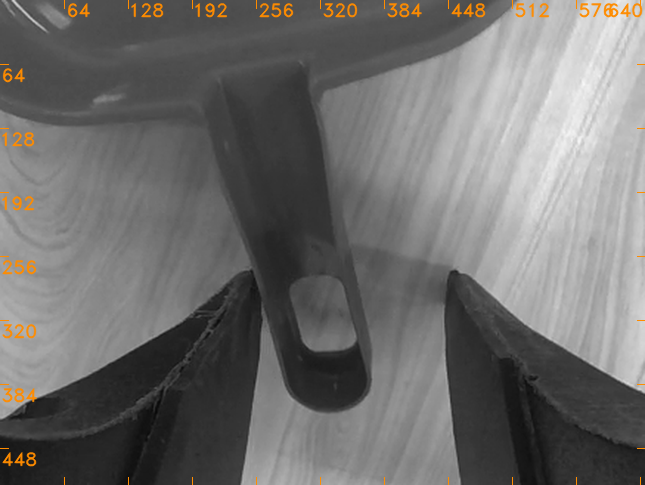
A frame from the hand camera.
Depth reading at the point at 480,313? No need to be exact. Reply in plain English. The range from the camera to the point at 480,313 is 4 inches.
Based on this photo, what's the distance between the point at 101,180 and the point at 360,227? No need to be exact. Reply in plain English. The segment joining the point at 101,180 and the point at 360,227 has a length of 2 inches.
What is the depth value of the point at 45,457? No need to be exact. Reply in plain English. From the viewpoint of this photo, the point at 45,457 is 2 inches away.
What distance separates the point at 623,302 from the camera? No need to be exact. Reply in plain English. The estimated depth of the point at 623,302 from the camera is 6 inches.
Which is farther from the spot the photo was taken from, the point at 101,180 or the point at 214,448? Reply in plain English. In terms of distance to the camera, between the point at 101,180 and the point at 214,448 the larger belongs to the point at 101,180.
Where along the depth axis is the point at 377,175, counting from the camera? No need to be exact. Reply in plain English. From the lens, the point at 377,175 is about 6 inches away.
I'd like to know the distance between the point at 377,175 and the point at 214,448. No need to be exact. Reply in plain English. From the point at 377,175 to the point at 214,448 it is 3 inches.
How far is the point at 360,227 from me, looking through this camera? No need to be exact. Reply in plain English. The point at 360,227 appears at a camera distance of 6 inches.
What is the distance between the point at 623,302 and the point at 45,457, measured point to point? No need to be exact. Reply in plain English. Taking depth into account, the point at 623,302 and the point at 45,457 are 5 inches apart.
